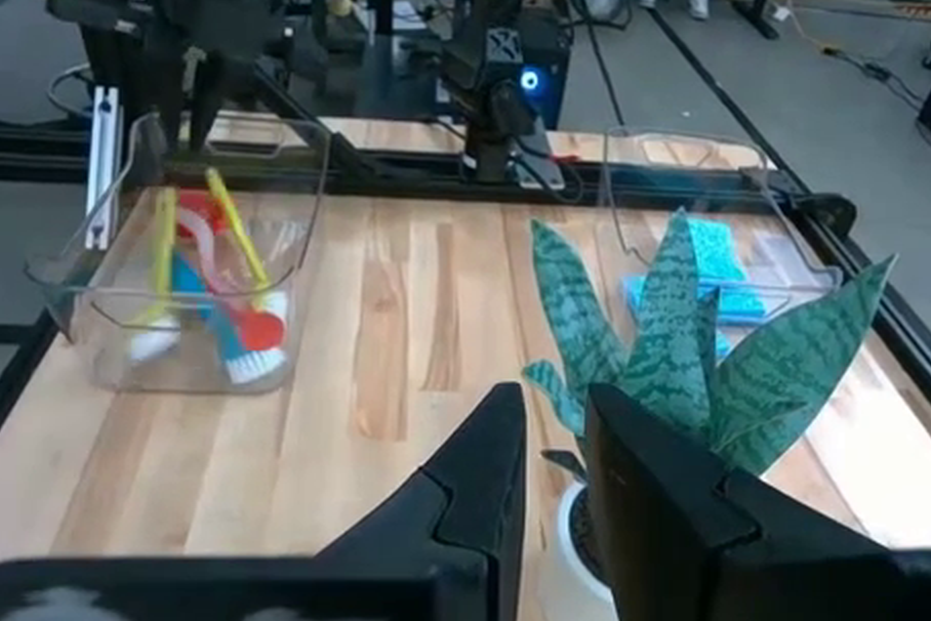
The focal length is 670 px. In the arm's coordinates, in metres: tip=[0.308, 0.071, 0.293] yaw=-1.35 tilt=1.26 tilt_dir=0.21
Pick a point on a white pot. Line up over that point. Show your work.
White pot: pixel (575, 597)
Going straight down, the gripper lands: below the image
Offset right in the image ≈ 0.041 m
Offset up in the image ≈ 0.107 m
Image right, in the arm's axes = (cos(yaw), sin(yaw)) = (cos(-1.35), sin(-1.35)) = (0.219, -0.976)
Image up, in the arm's axes = (-sin(yaw), cos(yaw)) = (0.976, 0.219)
Move = offset right × image right + offset up × image up = 0.041 × (0.219, -0.976) + 0.107 × (0.976, 0.219) = (0.113, -0.017) m
Goal = tip + move = (0.308, 0.071) + (0.113, -0.017) = (0.421, 0.054) m
Length of the move = √(0.113² + (-0.017)²) = 0.114 m
Lined up to begin with (within 0.02 m)? 0.114 ≥ 0.02, so no
